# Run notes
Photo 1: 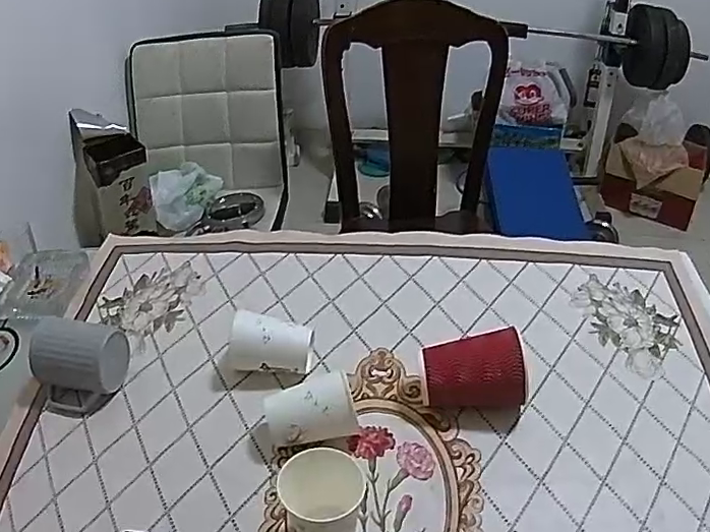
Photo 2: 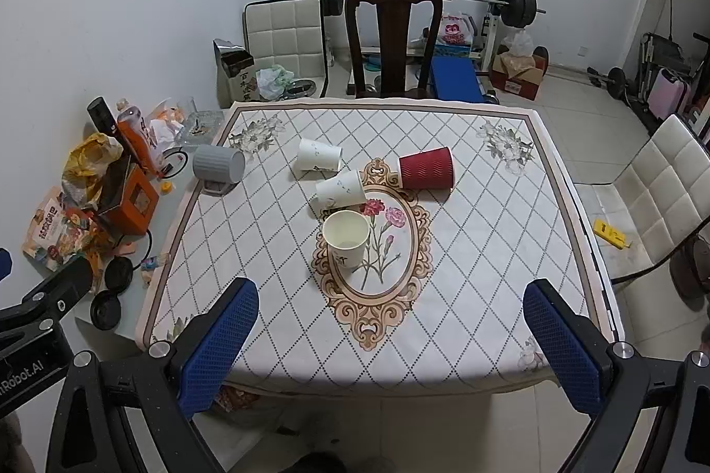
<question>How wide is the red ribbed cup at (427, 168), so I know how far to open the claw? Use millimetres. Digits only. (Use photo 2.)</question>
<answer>103</answer>
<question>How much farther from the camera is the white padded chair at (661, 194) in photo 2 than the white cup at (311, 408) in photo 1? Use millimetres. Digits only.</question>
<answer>227</answer>
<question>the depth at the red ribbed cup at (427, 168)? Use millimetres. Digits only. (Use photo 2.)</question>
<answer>621</answer>
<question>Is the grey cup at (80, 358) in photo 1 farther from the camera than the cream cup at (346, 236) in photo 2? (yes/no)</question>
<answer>yes</answer>
